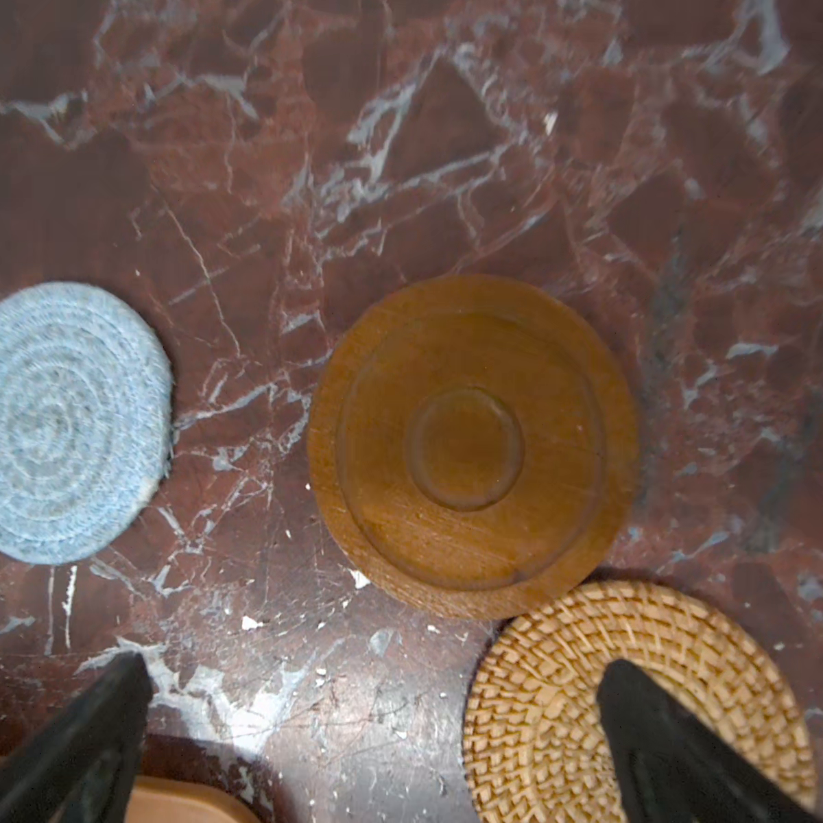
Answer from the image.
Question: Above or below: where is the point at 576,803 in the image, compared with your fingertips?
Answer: Below.

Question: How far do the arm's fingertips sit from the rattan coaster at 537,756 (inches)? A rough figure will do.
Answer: 4

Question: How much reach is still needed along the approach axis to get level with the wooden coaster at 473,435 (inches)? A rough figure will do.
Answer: 3

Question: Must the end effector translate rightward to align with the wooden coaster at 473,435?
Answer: Yep.

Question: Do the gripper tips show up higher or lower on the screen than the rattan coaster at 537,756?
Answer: Higher.

